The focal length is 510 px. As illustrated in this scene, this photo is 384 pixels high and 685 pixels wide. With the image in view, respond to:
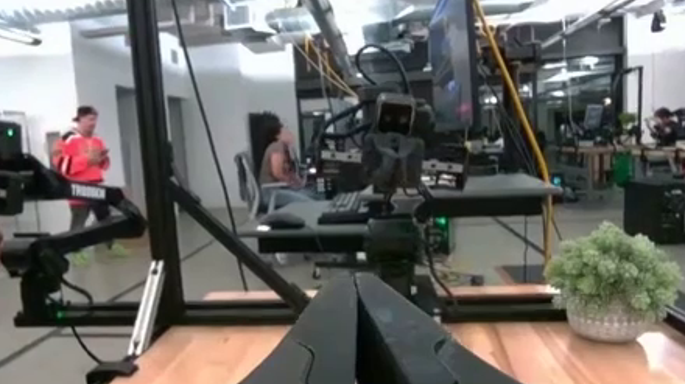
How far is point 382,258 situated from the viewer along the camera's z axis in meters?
0.764

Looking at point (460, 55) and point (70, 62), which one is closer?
point (460, 55)

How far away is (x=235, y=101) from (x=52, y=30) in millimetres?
2028

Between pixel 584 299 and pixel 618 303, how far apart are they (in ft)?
0.121

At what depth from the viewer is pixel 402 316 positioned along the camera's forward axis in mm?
83

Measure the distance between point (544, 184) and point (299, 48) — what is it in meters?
4.639

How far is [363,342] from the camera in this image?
0.084 metres

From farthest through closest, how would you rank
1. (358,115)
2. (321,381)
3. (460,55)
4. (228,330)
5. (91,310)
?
(460,55) → (91,310) → (228,330) → (358,115) → (321,381)

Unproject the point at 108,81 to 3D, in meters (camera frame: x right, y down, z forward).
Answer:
(-2.583, -1.217, 5.410)

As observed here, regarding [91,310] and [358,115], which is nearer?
[358,115]

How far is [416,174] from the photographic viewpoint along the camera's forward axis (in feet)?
2.048

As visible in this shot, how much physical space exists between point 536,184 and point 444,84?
0.399m

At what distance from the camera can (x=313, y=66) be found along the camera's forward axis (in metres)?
5.494

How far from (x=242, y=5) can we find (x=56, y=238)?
16.551 feet

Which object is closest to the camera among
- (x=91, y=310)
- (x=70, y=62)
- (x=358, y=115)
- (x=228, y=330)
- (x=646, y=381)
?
(x=646, y=381)

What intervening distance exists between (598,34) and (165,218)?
5.600 meters

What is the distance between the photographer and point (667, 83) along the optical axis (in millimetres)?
5064

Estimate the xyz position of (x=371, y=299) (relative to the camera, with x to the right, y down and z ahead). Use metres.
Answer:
(0.005, 0.019, 0.090)

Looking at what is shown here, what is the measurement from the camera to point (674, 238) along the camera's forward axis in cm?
440.1

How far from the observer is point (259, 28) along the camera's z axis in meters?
5.424

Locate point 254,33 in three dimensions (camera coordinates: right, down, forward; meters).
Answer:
(-0.963, -1.721, 5.469)

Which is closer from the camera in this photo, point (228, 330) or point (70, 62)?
point (228, 330)

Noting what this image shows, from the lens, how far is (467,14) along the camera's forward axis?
114.6cm
